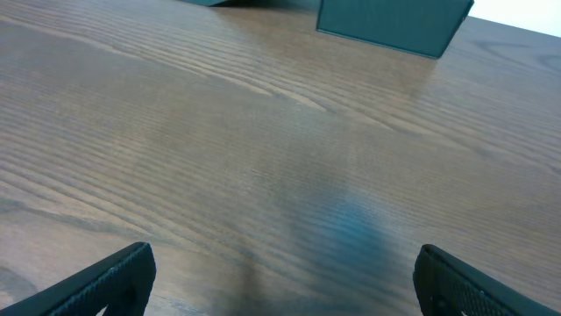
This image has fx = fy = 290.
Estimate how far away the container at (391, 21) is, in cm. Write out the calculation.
Physical size ≈ 18.3 cm
Edges: (316, 29), (457, 29)
Size in pixels = 457 - 316 = 141 px
Depth = focal length * physical size / size in pixels = 290 * 18.3 / 141 = 37.6 cm
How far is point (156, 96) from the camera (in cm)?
29.5
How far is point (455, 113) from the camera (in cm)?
33.1
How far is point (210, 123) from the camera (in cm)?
28.1
